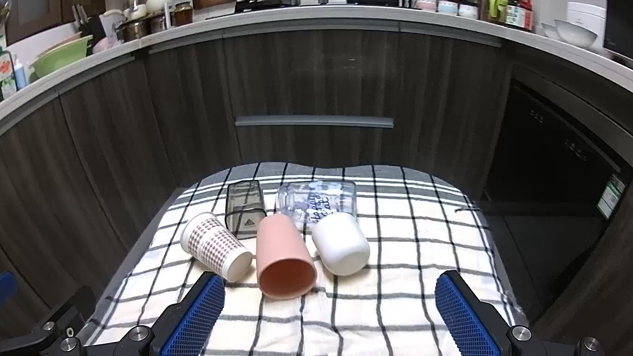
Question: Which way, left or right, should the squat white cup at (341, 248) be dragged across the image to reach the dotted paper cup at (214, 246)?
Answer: left

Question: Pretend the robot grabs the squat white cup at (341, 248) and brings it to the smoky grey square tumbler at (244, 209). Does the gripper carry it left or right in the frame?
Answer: left

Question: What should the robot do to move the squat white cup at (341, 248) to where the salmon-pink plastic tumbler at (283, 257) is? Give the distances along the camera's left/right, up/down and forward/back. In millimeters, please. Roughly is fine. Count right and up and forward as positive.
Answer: [-67, -4, -37]

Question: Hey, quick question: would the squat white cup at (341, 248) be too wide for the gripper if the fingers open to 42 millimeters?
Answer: yes

